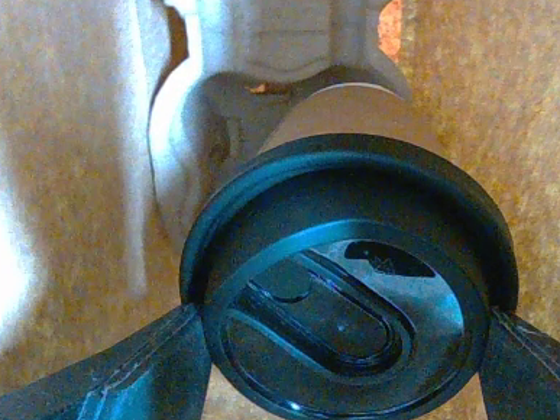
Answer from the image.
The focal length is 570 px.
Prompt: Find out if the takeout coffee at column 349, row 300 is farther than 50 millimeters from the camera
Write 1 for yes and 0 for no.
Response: 1

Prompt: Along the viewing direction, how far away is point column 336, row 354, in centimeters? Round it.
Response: About 13 centimeters.

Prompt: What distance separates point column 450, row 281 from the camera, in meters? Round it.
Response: About 0.12 meters.

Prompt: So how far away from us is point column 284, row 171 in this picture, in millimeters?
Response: About 131 millimeters.

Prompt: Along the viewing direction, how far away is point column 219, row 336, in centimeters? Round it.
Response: About 13 centimeters.

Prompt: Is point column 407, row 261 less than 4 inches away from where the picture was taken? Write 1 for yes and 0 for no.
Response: 0

